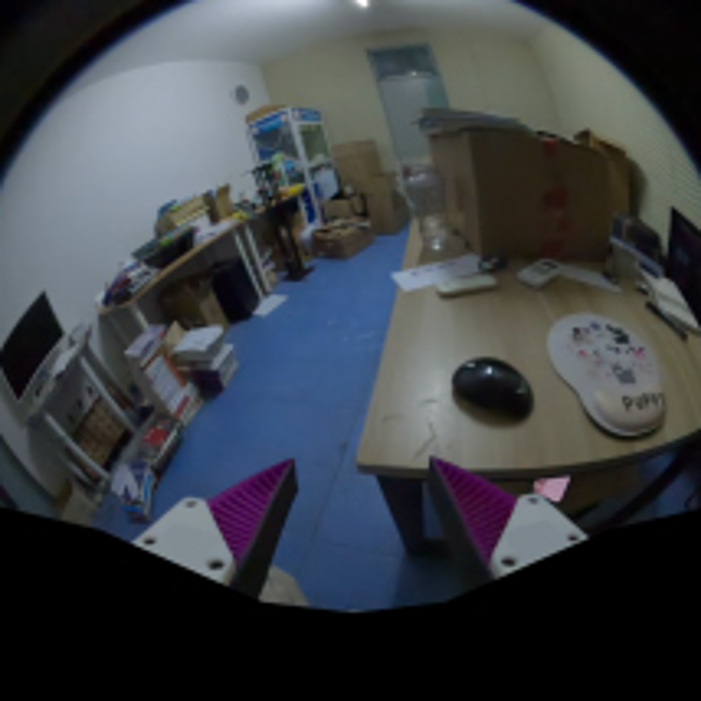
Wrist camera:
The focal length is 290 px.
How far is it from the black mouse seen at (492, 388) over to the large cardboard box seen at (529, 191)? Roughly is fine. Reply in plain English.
The real-world distance between the black mouse seen at (492, 388) and the large cardboard box seen at (529, 191) is approximately 49 cm.
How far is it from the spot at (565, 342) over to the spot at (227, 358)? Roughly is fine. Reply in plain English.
The real-world distance between the spot at (565, 342) and the spot at (227, 358) is approximately 167 cm.
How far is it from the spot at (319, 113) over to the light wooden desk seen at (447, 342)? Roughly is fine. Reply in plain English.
The real-world distance between the spot at (319, 113) and the light wooden desk seen at (447, 342) is approximately 424 cm.
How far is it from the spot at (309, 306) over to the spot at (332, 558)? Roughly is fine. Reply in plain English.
The real-world distance between the spot at (309, 306) and the spot at (332, 558) is approximately 175 cm.
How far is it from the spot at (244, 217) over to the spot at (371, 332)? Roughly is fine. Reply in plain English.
The real-world distance between the spot at (244, 217) and the spot at (371, 332) is approximately 150 cm.
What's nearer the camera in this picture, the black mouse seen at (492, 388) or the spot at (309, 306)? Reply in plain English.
Checking the black mouse seen at (492, 388) against the spot at (309, 306), the one with less depth is the black mouse seen at (492, 388).
